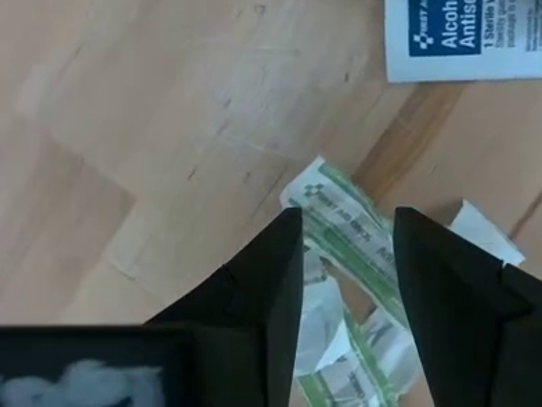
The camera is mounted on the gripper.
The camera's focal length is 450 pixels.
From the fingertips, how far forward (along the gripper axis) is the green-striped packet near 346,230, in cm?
0.9 cm
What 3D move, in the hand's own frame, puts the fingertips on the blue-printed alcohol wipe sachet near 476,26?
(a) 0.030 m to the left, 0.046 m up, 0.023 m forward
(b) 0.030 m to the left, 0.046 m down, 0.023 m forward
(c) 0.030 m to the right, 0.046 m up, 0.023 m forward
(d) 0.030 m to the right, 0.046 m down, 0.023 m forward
(c)
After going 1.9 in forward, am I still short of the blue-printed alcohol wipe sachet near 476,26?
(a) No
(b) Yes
(a)
